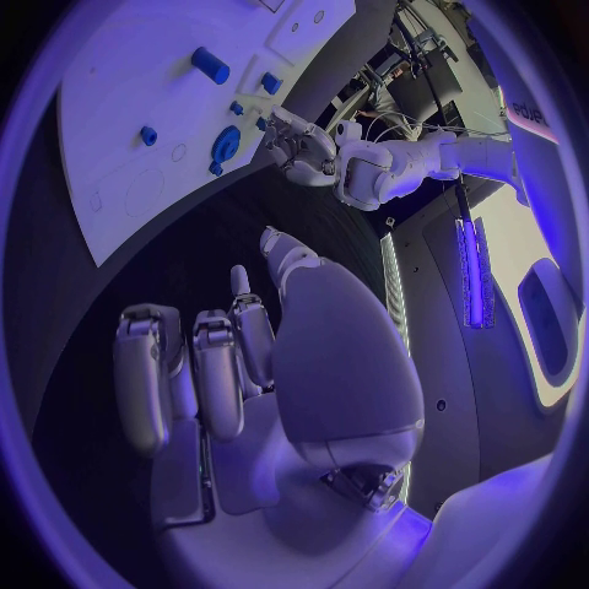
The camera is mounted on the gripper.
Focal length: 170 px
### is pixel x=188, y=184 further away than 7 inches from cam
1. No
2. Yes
2.

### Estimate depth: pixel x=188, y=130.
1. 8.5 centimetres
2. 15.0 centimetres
2.

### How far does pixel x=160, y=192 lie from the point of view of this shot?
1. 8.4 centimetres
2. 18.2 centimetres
2.

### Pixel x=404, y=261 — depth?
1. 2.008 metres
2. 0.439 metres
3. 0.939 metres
1.

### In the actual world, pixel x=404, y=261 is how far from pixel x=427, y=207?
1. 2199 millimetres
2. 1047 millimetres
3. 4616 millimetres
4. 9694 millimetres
2.

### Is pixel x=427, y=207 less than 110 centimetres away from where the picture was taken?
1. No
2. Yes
1.

